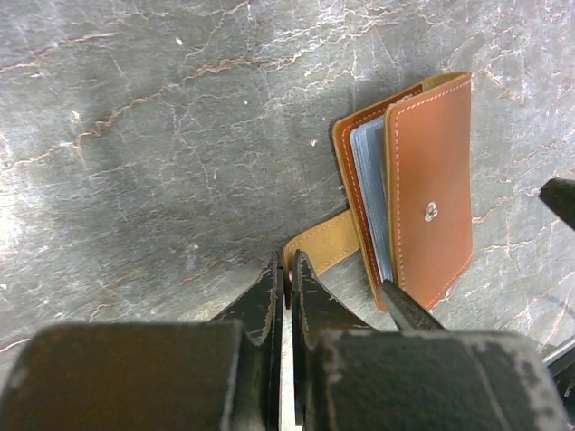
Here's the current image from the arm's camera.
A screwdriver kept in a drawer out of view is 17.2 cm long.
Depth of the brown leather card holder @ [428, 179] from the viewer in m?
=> 0.150
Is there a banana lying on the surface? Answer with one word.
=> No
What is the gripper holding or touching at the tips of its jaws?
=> The gripper's tips are at the end of a tan strap.
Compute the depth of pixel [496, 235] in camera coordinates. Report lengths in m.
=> 0.242
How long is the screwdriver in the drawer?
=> 17.2 cm
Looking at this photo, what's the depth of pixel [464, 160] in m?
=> 0.173
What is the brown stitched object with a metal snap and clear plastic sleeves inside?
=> It is a brown leather card holder.
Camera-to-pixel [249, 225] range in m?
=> 0.143
